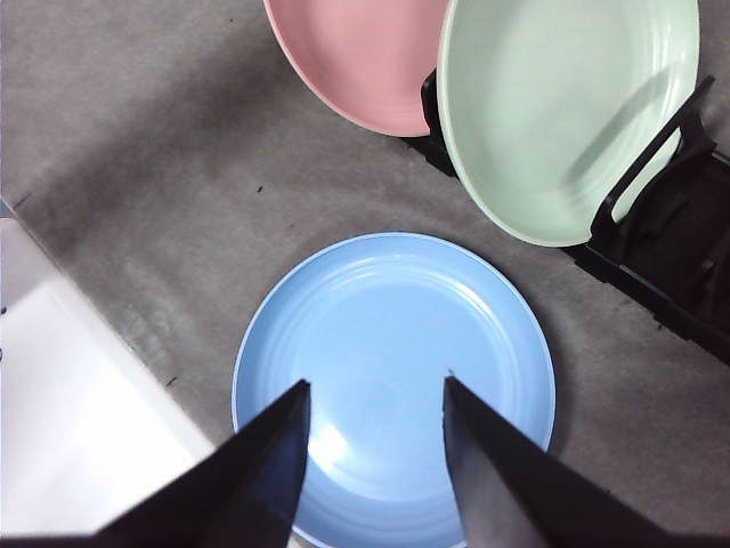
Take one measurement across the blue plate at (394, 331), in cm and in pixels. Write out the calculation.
Actual size ≈ 20.2 cm
Opposite edges: (232, 389), (554, 389)
Size in the image = 554 - 232 = 322 px
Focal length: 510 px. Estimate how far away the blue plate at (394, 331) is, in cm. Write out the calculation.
Depth = focal length * actual size / size in the image = 510 * 20.2 / 322 = 32.0 cm
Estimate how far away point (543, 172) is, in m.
0.33
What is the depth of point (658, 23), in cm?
32.7
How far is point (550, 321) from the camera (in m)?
0.34
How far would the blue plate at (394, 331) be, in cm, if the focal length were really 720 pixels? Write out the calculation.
Depth = focal length * actual size / size in the image = 720 * 20.2 / 322 = 45.2 cm
